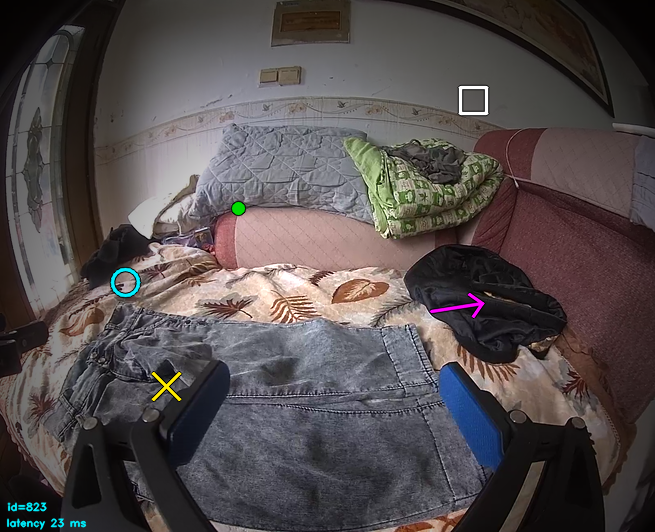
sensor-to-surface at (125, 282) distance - 594 mm
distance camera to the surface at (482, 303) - 469 mm
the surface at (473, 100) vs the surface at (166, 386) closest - the surface at (166, 386)
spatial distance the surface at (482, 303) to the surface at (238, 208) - 739 mm
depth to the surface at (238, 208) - 742 mm
